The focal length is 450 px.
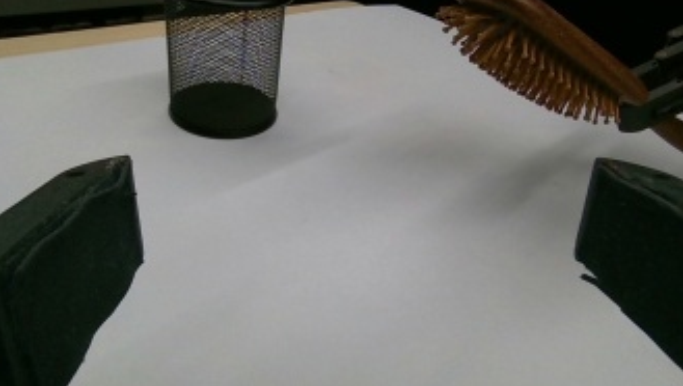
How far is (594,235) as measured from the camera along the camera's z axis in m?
0.09

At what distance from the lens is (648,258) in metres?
0.08

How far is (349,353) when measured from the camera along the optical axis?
204 millimetres

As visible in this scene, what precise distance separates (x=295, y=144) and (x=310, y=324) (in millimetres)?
156

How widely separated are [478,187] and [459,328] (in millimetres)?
131

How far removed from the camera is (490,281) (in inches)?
10.08

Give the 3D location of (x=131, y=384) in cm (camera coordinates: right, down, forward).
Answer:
(-8.2, 7.5, 17.7)

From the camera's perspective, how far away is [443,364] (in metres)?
0.21

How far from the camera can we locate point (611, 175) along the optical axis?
83 mm

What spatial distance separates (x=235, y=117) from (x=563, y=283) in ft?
0.77

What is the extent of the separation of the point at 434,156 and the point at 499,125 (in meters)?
0.10

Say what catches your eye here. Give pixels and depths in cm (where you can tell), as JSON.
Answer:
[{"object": "white table", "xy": [389, 266], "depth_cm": 25.1}, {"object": "wooden hairbrush", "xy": [553, 52], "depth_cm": 23.8}, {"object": "black mesh cup", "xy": [225, 48]}]

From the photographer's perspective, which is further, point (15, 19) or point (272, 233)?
point (15, 19)

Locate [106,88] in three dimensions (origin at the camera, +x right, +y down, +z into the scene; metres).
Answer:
(-0.189, -0.084, 0.353)

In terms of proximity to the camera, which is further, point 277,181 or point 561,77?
point 277,181

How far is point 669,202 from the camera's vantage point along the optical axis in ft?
0.24

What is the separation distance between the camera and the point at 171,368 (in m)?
0.18

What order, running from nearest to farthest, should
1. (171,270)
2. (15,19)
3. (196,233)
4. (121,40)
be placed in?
1. (171,270)
2. (196,233)
3. (121,40)
4. (15,19)
